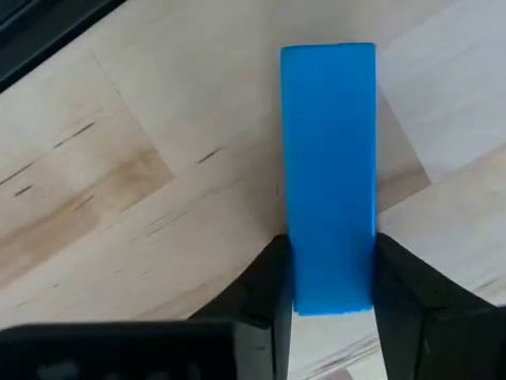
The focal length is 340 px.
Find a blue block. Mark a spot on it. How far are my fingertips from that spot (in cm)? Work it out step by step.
Where the fingertips would meet: pixel (328, 249), depth ≈ 10.9 cm
Blue block: pixel (328, 158), depth ≈ 8.9 cm
Ahead = object depth - fingertip depth = 8.9 - 10.9 = -2.0 cm
Right of the fingertips ≈ -0.2 cm
Down from the fingertips ≈ -2.7 cm
Total distance = √(ahead² + right² + down²) = √((-2.0)² + (-0.2)² + (-2.7)²) = 3.4 cm
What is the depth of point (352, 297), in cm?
9.4
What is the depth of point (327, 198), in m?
0.090
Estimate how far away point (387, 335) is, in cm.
8.1
